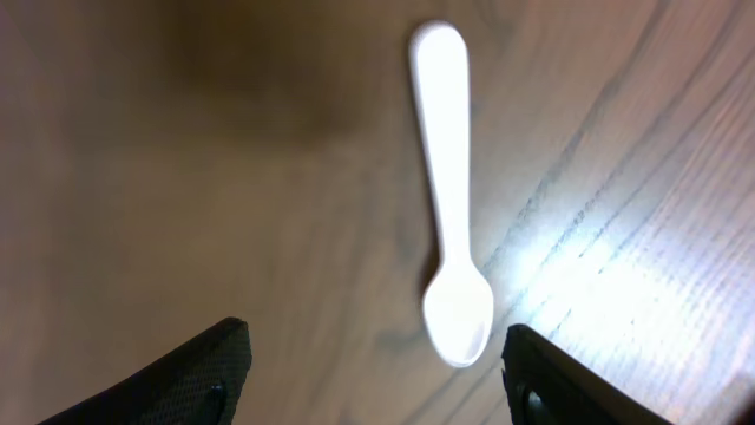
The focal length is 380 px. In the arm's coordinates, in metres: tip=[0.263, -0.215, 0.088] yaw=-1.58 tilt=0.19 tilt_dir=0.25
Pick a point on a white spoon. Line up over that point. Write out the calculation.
White spoon: pixel (457, 302)
Going straight down, the gripper lands at: (384, 234)
Offset right in the image ≈ 0.036 m
Offset up in the image ≈ -0.036 m
Image right, in the arm's axes = (cos(yaw), sin(yaw)) = (cos(-1.58), sin(-1.58)) = (-0.009, -1.000)
Image up, in the arm's axes = (-sin(yaw), cos(yaw)) = (1.000, -0.009)
Move = offset right × image right + offset up × image up = 0.036 × (-0.009, -1.000) + (-0.036) × (1.000, -0.009) = (-0.036, -0.036) m
Goal = tip + move = (0.263, -0.215) + (-0.036, -0.036) = (0.227, -0.251) m
Length of the move = √((-0.036)² + (-0.036)²) = 0.051 m
Lined up before the move (within 0.02 m)? 0.051 ≥ 0.02, so no
